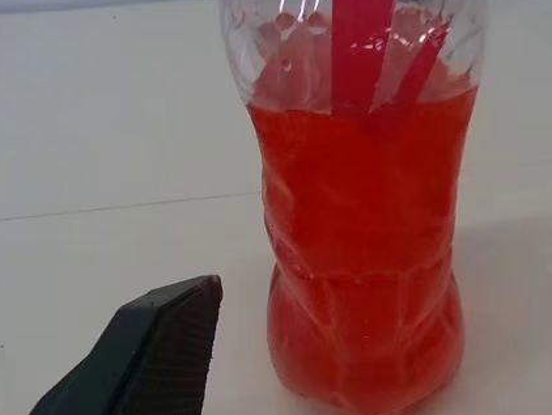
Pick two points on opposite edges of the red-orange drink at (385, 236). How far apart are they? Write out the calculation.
True size ≈ 4.3 cm
Opposite edges: (268, 231), (450, 239)
Size in the image = √((450 - 268)² + (239 - 231)²) = 182 px
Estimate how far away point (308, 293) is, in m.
0.121
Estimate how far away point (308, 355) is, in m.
0.135
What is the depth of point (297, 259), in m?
0.115
